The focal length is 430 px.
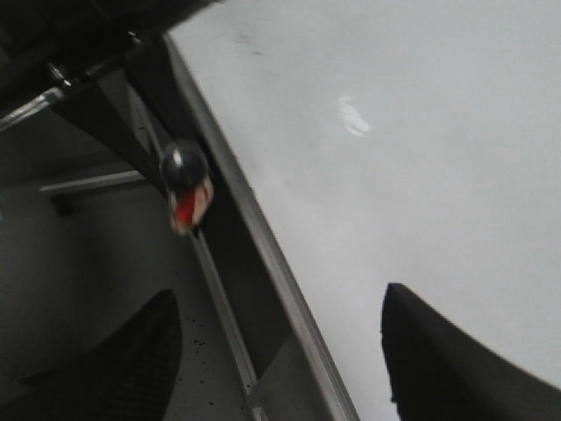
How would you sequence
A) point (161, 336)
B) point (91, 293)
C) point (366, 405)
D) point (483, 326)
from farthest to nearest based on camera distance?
point (91, 293), point (366, 405), point (483, 326), point (161, 336)

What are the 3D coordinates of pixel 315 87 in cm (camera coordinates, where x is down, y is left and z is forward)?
(-9.9, -2.7, 37.4)

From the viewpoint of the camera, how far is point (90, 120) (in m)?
0.19

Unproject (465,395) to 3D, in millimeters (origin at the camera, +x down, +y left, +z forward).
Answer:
(31, -29, 69)

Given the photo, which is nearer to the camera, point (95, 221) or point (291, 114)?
point (291, 114)

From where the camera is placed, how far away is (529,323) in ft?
0.84

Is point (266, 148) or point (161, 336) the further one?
point (266, 148)

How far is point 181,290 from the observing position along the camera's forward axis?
1.17 m

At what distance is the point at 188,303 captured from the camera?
3.786 feet

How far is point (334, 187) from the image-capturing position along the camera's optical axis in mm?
345

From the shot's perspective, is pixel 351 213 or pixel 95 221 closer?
pixel 351 213

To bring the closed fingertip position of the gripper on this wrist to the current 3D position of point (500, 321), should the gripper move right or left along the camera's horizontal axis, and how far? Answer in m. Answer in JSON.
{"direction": "right", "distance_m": 0.131}

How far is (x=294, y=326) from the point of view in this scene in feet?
1.09

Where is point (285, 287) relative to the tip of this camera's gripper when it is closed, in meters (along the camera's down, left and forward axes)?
(0.038, 0.000, 0.230)

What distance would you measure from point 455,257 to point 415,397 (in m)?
0.21

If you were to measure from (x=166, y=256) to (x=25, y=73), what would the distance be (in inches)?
42.62

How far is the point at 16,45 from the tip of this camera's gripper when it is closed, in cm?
16.0

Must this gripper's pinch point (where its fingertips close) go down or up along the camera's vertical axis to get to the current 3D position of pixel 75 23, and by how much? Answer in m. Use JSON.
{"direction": "up", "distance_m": 0.105}

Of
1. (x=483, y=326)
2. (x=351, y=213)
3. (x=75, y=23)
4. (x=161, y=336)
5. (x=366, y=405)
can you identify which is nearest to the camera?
(x=161, y=336)

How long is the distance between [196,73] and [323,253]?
9.88 inches

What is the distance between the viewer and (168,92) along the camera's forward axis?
20.5 cm

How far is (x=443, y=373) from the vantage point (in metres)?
0.08

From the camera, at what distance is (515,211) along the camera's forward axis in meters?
0.27

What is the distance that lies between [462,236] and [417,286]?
0.04 metres

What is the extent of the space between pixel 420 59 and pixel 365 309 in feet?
0.62

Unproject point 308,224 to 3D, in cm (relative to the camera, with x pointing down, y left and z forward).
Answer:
(1.9, -2.0, 35.1)

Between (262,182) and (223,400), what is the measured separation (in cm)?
80.5
